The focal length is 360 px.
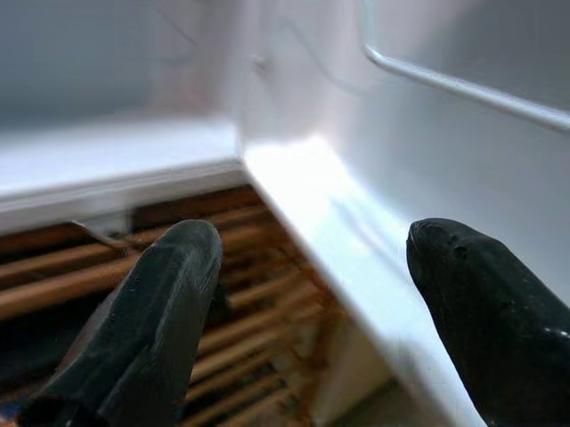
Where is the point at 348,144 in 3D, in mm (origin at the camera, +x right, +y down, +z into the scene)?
(42, -44, 243)

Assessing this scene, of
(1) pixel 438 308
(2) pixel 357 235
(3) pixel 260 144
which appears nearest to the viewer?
(1) pixel 438 308

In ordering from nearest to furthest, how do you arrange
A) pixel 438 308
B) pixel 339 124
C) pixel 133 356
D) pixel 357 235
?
1. pixel 133 356
2. pixel 438 308
3. pixel 357 235
4. pixel 339 124

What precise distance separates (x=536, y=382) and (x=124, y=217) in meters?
0.315

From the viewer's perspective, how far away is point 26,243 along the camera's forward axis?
283 millimetres

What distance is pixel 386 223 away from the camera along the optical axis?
0.692ft

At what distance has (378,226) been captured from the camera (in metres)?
0.211

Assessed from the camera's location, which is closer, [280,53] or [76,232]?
[280,53]

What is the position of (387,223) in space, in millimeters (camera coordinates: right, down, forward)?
(59, 8, 211)

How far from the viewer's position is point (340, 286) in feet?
0.615

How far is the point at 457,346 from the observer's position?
7.9cm

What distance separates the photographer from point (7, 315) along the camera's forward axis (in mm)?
257

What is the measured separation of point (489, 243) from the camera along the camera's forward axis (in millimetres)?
76

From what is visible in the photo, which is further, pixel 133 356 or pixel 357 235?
pixel 357 235

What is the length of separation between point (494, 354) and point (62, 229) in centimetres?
32.0

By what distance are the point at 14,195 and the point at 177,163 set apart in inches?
5.42

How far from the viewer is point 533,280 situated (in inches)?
2.63

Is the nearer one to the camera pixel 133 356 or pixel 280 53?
pixel 133 356

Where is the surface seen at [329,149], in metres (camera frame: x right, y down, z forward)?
(0.031, -0.043, 0.258)

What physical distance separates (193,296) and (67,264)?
0.264 meters

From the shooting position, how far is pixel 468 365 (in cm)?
7.5

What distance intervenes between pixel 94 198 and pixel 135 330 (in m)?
0.274
